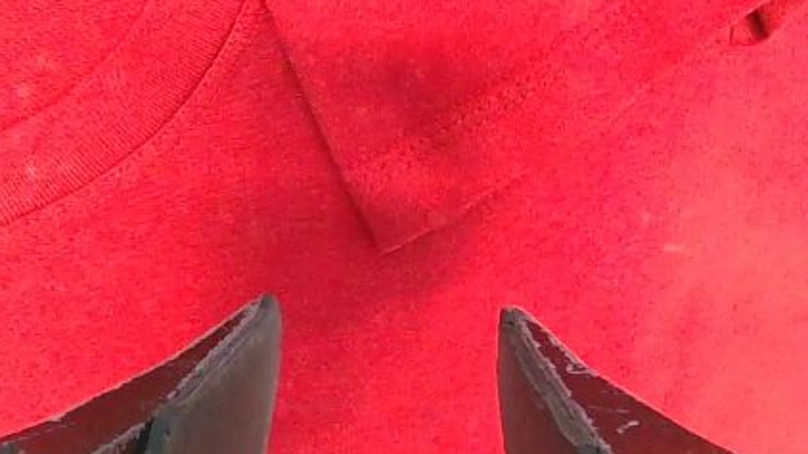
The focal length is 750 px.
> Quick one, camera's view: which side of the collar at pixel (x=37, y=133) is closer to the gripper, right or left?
right
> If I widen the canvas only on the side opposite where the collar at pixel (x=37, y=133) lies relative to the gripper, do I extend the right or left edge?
right
